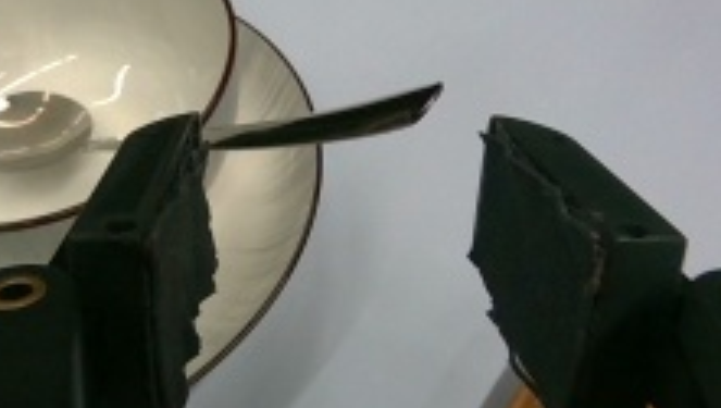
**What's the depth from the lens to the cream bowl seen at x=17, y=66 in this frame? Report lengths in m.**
0.214 m

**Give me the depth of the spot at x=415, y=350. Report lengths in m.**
0.210 m

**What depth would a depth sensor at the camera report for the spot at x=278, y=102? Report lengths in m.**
0.222 m

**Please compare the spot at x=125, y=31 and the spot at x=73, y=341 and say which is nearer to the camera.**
the spot at x=73, y=341

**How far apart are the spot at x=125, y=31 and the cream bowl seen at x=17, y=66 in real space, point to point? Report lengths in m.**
0.038 m

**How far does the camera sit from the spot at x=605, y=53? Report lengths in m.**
0.283 m

